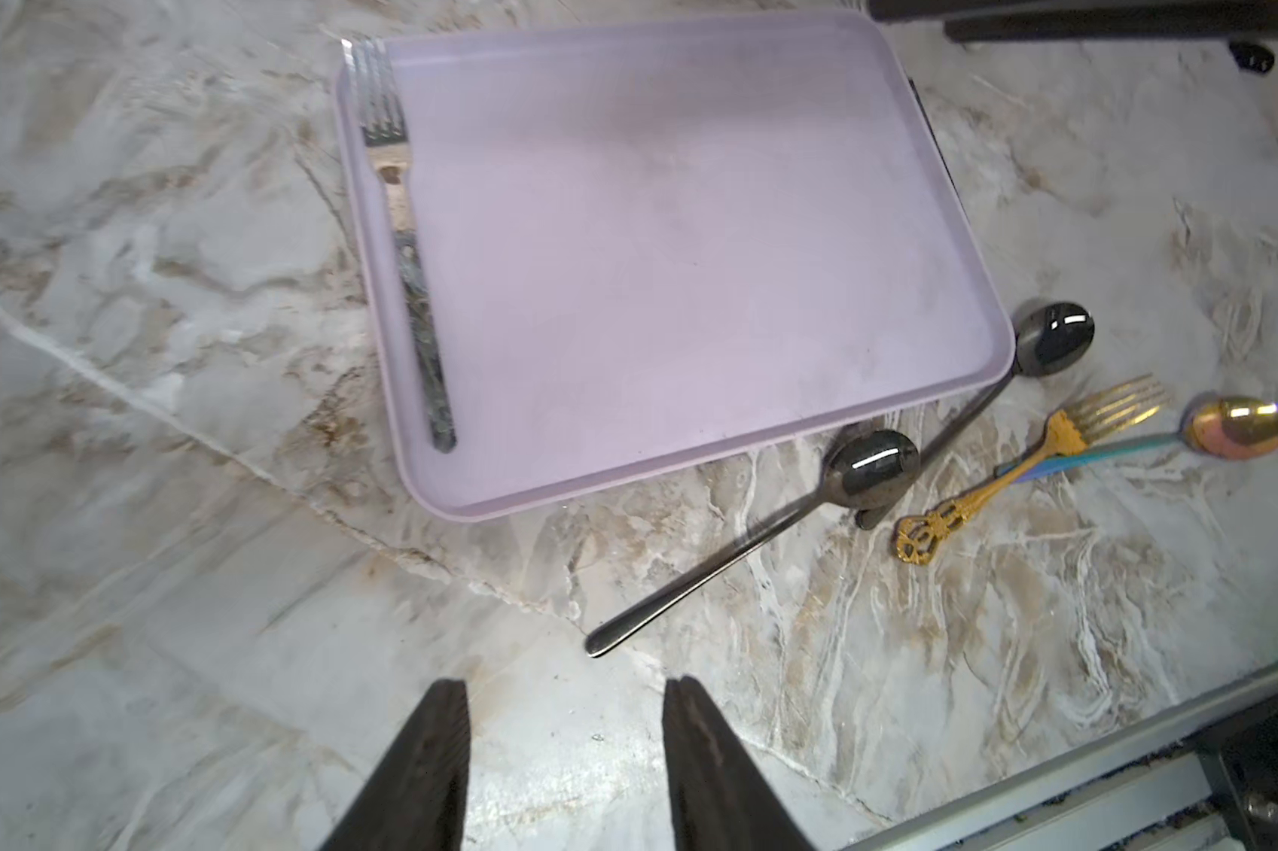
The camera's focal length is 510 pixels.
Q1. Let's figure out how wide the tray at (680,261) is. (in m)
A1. It's about 0.261 m across.

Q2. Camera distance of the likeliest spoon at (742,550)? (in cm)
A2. The likeliest spoon at (742,550) sits about 26.5 cm away.

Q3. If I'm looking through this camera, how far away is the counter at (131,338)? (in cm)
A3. The counter at (131,338) sits about 24.1 cm away.

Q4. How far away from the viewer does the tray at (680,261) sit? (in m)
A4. I'd say 0.294 m.

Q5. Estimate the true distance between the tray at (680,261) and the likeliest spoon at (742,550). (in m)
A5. Around 0.155 m.

